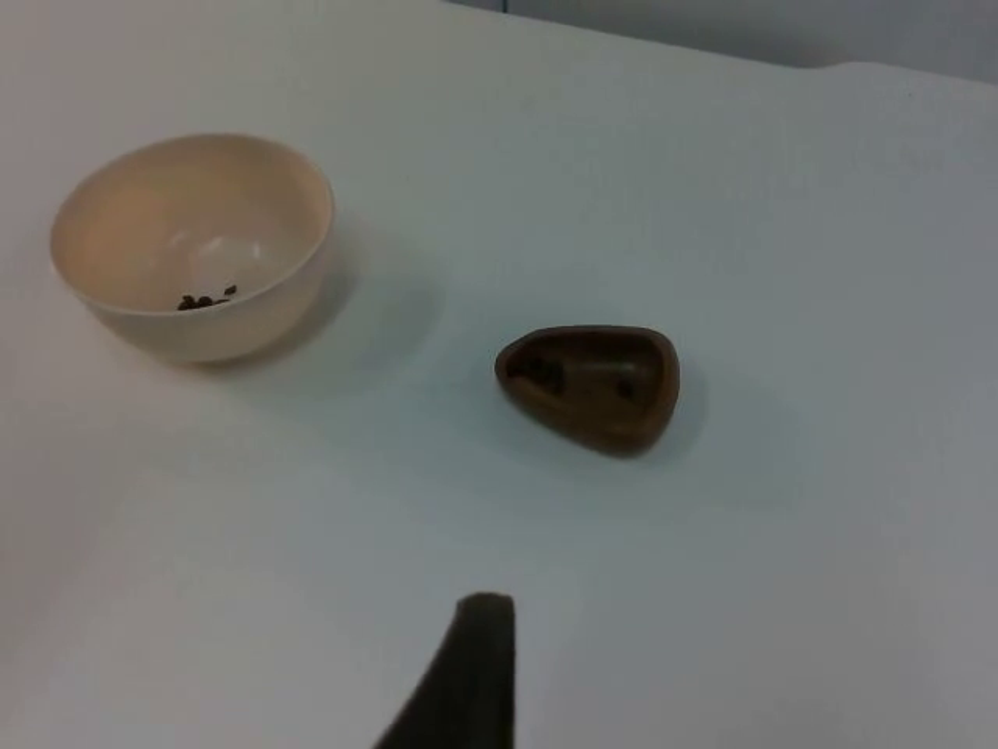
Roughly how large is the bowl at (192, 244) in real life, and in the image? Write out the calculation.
Actual size ≈ 13.9 cm
Edge pixels: (52, 257), (332, 241)
Size in the image = √((332 - 52)² + (257 - 241)²) = 280 px
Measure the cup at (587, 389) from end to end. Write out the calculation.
Actual size ≈ 9.0 cm
Edge pixels: (500, 386), (679, 393)
Size in the image = √((679 - 500)² + (393 - 386)²) = 179 px
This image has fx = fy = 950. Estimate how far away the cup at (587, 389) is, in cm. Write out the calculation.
Distance from the camera = focal length · actual size / size in the image = 950 · 9.0 / 179 = 47.8 cm
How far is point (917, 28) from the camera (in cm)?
68.4
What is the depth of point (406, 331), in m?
0.533
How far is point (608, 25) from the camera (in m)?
0.771
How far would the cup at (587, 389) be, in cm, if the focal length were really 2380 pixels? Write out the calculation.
Distance from the camera = focal length · actual size / size in the image = 2380 · 9.0 / 179 = 119.7 cm
